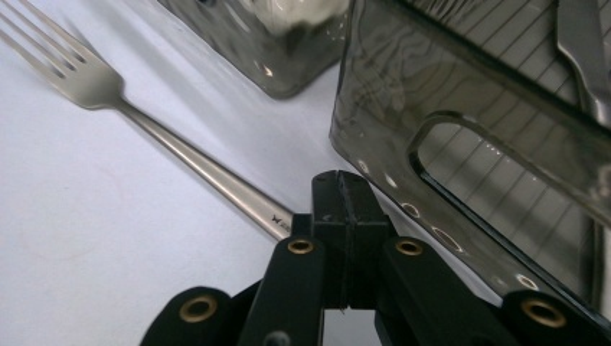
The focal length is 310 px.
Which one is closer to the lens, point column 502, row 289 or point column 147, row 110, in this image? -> Point column 502, row 289
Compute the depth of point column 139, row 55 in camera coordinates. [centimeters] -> 15.2 centimeters
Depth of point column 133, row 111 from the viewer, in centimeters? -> 13.9 centimeters
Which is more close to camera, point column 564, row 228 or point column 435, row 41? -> Point column 435, row 41
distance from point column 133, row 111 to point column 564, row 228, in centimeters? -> 18.5 centimeters
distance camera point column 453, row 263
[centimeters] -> 11.6 centimeters
